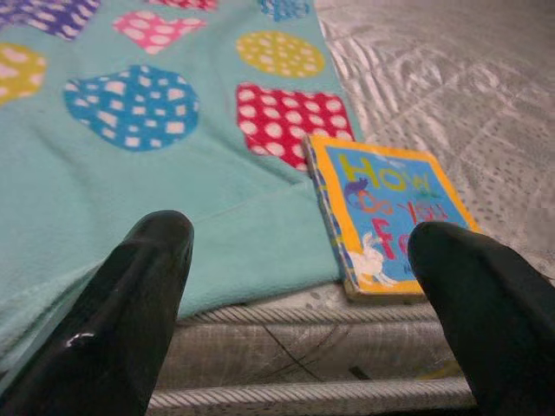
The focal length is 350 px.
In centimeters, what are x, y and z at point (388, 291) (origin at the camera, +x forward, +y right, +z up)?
(26.3, 7.9, -6.3)

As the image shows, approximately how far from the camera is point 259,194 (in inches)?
12.34

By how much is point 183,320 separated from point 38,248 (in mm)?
106

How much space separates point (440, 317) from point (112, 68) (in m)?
0.420

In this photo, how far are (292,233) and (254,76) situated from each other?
10.03 inches

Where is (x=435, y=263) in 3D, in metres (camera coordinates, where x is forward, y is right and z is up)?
(0.090, 0.039, -0.014)

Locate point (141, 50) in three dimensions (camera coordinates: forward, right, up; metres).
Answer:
(0.431, -0.172, 0.192)

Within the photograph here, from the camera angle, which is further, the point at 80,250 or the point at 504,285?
the point at 80,250

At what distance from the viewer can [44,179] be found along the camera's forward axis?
26.9 centimetres

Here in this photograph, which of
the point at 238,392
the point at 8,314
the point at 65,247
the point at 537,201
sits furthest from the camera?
the point at 537,201

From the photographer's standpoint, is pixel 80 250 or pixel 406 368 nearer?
pixel 80 250

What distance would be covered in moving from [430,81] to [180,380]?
1.857 feet

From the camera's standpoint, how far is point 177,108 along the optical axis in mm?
369

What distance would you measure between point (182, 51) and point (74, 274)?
1.104ft

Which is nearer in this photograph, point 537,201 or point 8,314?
point 8,314

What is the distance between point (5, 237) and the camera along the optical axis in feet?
0.759

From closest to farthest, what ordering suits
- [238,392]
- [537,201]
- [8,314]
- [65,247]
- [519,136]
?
[8,314] < [65,247] < [238,392] < [537,201] < [519,136]

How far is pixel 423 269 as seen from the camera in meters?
0.095

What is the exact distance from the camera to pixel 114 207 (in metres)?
0.266

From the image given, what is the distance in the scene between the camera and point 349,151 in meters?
0.380

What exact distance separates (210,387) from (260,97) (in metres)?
0.313

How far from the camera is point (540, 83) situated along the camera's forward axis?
2.237 feet

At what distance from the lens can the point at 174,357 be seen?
0.766 feet
